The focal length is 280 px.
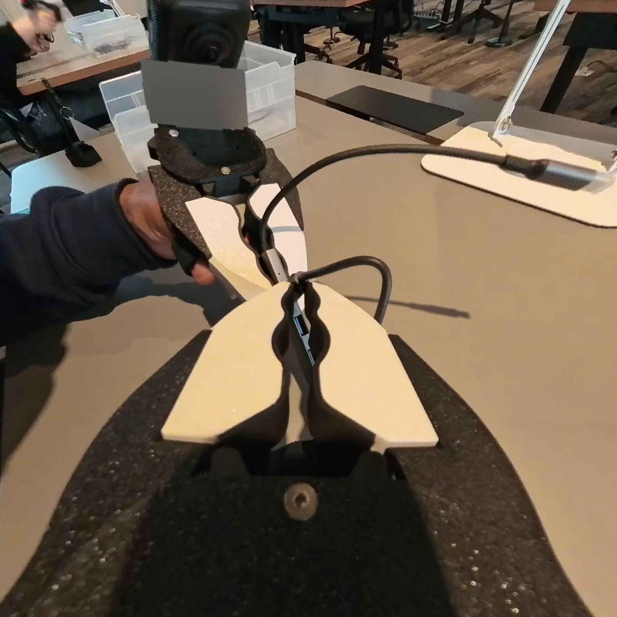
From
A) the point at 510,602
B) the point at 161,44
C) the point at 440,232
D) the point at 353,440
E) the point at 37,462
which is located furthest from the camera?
the point at 440,232

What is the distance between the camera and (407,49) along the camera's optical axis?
3287 millimetres

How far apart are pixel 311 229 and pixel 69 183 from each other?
465 millimetres

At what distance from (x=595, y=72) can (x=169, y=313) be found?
370.5 centimetres

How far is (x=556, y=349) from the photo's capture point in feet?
0.717

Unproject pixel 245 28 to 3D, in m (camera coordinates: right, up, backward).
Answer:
(-0.031, 0.139, -0.136)

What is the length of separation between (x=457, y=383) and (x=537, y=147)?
0.348 meters

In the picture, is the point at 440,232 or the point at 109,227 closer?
the point at 109,227

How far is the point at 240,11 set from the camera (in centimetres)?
12.7

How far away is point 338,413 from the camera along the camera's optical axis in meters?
0.070

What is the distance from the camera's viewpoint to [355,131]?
1.543 ft

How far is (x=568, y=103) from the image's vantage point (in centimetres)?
206.0

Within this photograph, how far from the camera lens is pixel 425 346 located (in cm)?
23.1

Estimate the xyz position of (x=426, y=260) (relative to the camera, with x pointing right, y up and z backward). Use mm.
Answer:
(117, 48, -285)

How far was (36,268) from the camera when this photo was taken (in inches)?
9.51

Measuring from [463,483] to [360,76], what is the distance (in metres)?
0.805

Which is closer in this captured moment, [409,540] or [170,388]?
[409,540]

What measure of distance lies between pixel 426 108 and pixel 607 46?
127.9 cm

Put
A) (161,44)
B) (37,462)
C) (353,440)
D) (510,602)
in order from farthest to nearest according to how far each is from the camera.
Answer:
(37,462) > (161,44) > (353,440) > (510,602)

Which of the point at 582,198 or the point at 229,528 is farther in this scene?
the point at 582,198

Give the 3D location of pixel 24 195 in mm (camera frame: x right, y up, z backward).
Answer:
(-491, 197, -467)

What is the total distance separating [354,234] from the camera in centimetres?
31.9

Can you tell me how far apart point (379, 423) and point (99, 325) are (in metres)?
0.314
